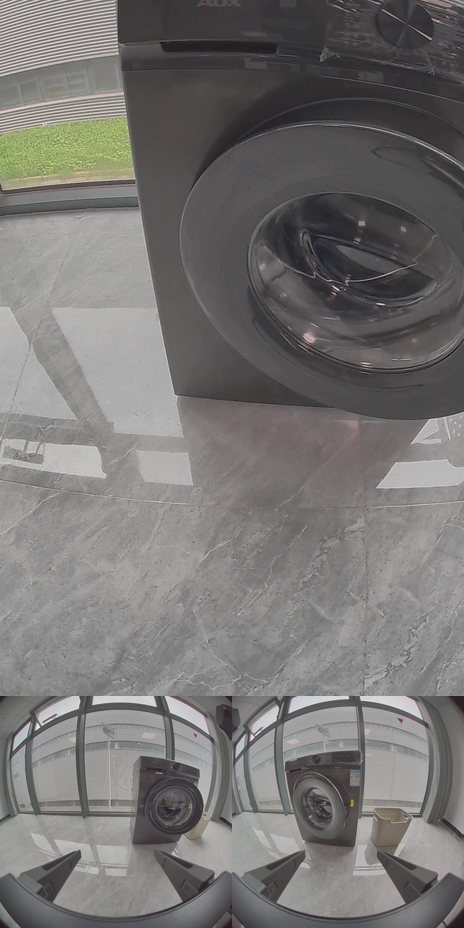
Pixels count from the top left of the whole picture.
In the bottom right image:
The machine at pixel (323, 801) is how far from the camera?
About 59.2 cm.
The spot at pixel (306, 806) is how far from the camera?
About 60.6 cm.
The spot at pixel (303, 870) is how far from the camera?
About 49.2 cm.
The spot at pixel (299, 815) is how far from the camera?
About 62.9 cm.
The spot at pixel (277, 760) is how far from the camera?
About 89.5 cm.
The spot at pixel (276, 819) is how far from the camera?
About 119.2 cm.
